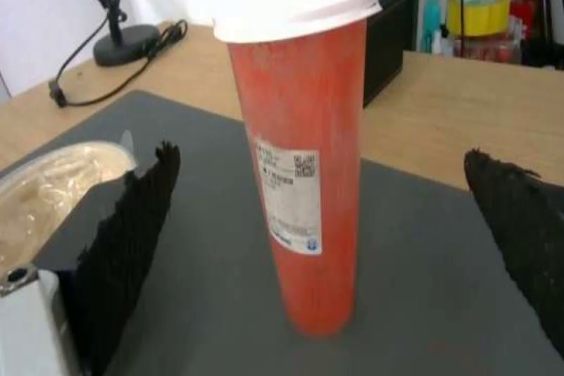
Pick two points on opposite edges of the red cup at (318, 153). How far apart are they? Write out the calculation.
Physical span ≈ 17.0 cm
Edges: (297, 37), (348, 319)
Span in the image = sqrt((348 - 297)^2 + (319 - 37)^2) = 287 px
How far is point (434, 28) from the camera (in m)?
0.814
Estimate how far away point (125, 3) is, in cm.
100.5
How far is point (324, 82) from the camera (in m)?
0.165
